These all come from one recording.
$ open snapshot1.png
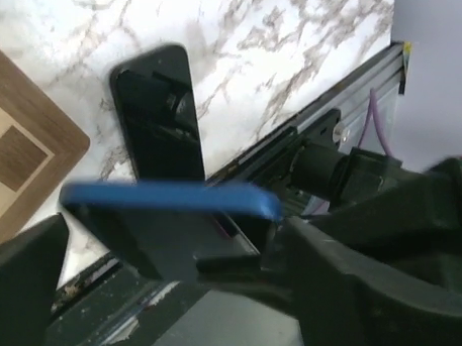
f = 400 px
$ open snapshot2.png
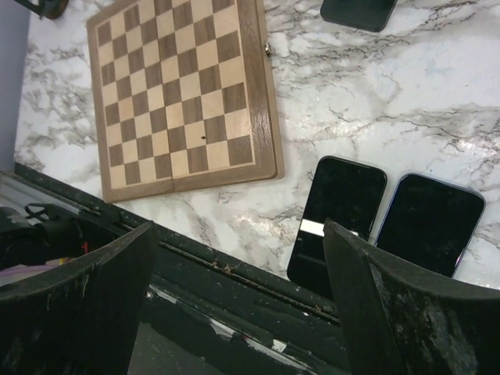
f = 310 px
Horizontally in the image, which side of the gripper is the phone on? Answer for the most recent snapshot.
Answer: Right
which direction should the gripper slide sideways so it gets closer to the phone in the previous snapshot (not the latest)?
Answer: Left
